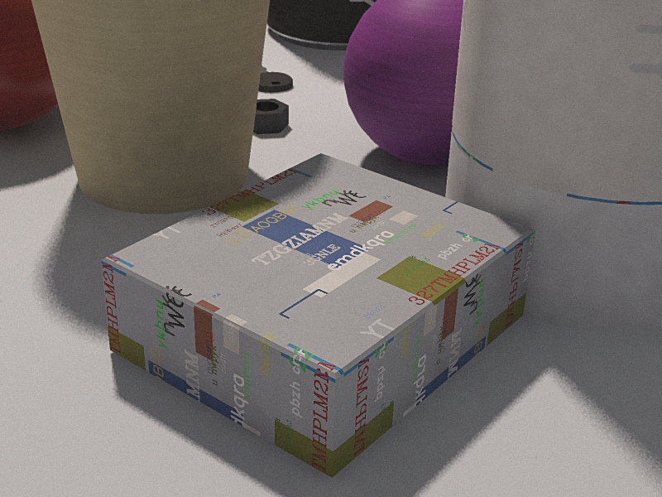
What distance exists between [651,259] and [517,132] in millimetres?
50

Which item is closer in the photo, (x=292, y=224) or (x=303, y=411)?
(x=303, y=411)

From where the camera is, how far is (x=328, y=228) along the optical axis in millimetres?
267

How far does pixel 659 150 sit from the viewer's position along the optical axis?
0.827 ft

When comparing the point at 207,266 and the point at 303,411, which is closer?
the point at 303,411

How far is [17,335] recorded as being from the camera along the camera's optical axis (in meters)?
0.270

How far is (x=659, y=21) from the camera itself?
0.236 m

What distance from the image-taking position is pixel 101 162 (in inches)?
12.82

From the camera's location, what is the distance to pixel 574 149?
0.256 m

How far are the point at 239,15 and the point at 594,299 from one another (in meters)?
0.136

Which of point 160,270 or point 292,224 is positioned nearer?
point 160,270

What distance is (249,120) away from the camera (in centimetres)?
33.8

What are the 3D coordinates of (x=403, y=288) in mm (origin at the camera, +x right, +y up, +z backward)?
(18, -10, -241)

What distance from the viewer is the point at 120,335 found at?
10.16 inches

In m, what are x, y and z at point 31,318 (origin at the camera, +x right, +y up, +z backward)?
(-0.084, -0.019, -0.277)

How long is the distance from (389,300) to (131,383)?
2.77 inches

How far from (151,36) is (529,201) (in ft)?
0.396
